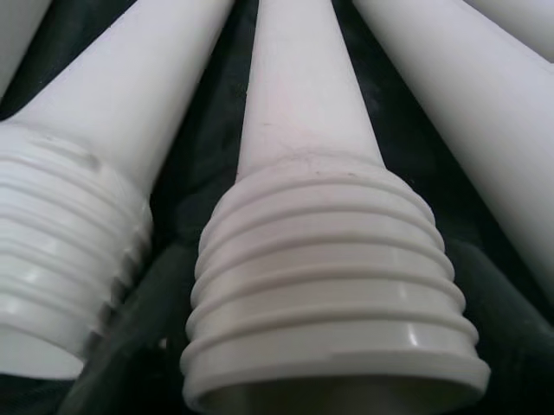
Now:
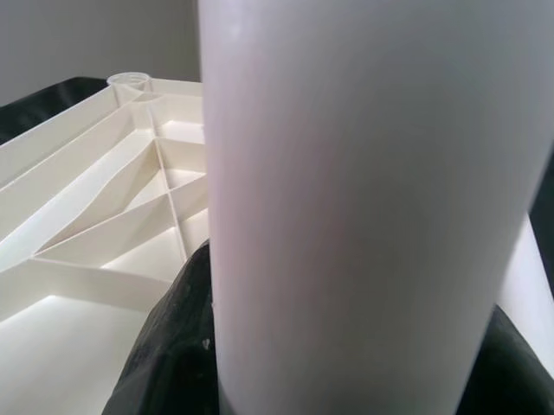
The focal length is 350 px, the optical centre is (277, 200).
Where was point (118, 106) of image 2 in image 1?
out of view
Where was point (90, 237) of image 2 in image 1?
out of view
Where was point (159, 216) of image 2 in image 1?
out of view
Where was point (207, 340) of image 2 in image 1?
on the gripper
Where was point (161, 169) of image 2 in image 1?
out of view
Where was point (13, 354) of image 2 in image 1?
out of view
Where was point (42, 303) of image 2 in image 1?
out of view
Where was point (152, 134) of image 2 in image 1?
out of view
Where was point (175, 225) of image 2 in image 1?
out of view
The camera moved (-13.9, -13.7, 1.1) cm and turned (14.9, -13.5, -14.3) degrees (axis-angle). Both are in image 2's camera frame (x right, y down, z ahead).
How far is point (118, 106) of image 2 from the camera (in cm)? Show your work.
Same point in image 1: out of view, so can't triangulate
Estimated depth ≈ 37.9 cm
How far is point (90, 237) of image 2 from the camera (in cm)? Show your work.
Same point in image 1: out of view, so can't triangulate
Estimated depth ≈ 21.0 cm
